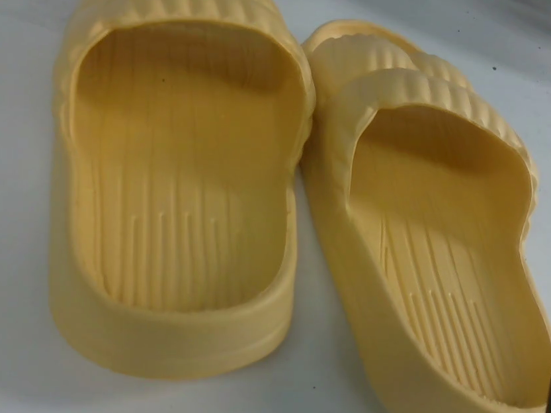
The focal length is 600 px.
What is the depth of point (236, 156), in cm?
25.6
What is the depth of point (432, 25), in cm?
44.9
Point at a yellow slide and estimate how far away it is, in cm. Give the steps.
Pixel: (436, 265)
Edge pixels: (324, 254), (528, 230)
Apparent size = √((528 - 324)² + (254 - 230)²) = 205 px
Real size ≈ 9.4 cm
Depth = focal length × real size / apparent size = 600 × 9.4 / 205 = 27.5 cm
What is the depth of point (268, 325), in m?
0.197
